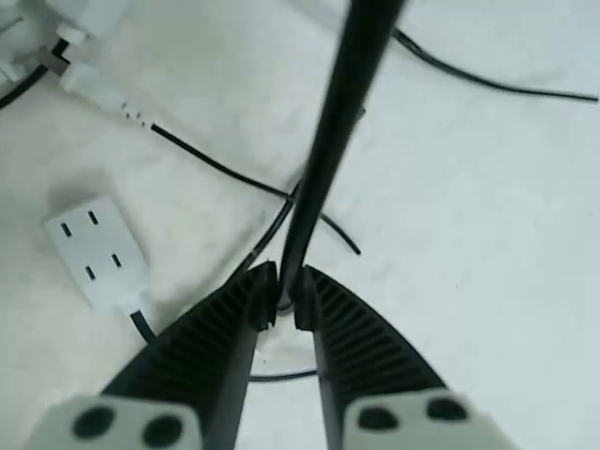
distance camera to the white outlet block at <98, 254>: 0.205 m
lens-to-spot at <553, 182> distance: 0.274 m
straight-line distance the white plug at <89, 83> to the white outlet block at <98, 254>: 0.079 m
